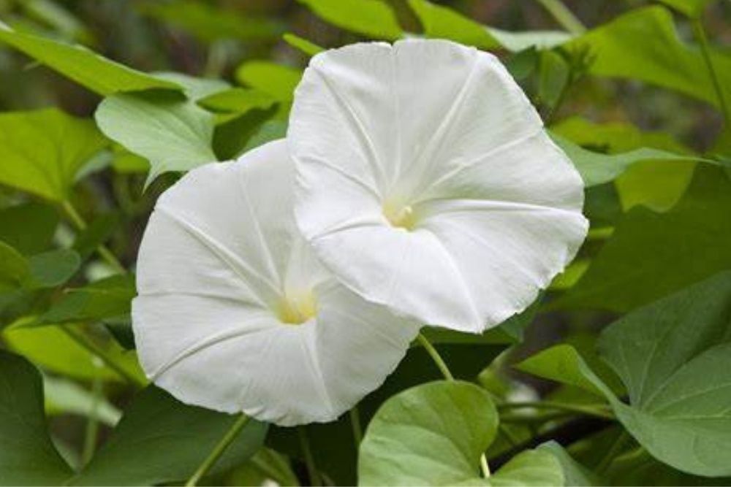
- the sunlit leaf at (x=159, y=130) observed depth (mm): 696
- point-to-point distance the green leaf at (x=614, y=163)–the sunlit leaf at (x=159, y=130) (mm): 160
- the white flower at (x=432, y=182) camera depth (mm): 623
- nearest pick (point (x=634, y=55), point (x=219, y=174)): point (x=219, y=174)
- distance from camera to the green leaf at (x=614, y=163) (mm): 670
